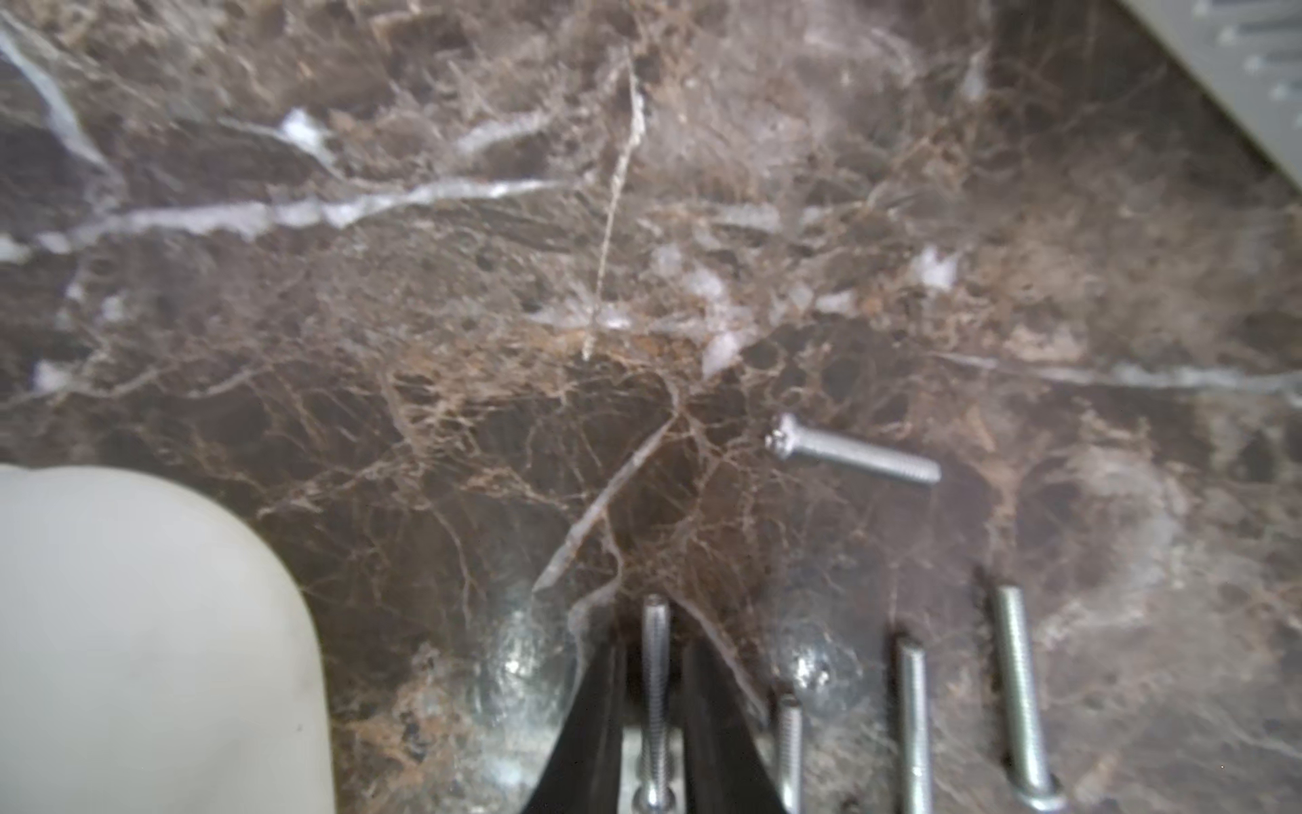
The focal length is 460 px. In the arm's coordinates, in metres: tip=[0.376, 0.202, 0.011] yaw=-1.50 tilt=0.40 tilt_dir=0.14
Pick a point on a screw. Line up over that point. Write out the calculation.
Screw: pixel (793, 439)
Where the gripper would land: (648, 666)
Gap right in the image ≈ 0.028 m
Gap up in the image ≈ 0.045 m
Image right, in the arm's axes = (cos(yaw), sin(yaw)) = (cos(-1.50), sin(-1.50)) = (0.071, -0.997)
Image up, in the arm's axes = (-sin(yaw), cos(yaw)) = (0.997, 0.071)
Move = gap right × image right + gap up × image up = 0.028 × (0.071, -0.997) + 0.045 × (0.997, 0.071) = (0.047, -0.025) m
Target = tip + move = (0.376, 0.202) + (0.047, -0.025) = (0.423, 0.177) m
Distance to move = √(0.047² + (-0.025)²) = 0.053 m
Already lined up (within 0.02 m)? 0.053 ≥ 0.02, so no
